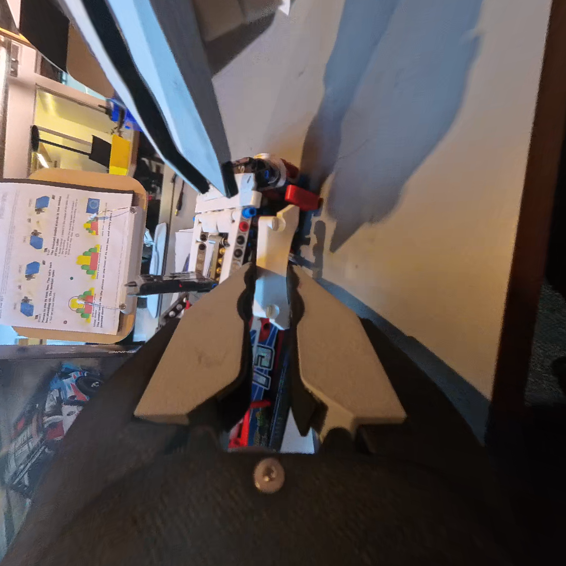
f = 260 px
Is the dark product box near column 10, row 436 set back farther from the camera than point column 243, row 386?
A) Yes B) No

A

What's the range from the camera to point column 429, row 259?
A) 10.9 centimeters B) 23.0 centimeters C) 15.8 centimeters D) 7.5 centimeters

A

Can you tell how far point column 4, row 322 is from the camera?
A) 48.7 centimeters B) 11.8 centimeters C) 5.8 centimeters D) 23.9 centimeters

A

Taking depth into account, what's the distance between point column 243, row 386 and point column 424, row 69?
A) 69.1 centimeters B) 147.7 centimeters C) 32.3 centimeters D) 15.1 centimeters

D

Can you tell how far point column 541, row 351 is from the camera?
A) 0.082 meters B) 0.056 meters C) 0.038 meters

A

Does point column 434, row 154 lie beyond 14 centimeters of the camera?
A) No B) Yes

A

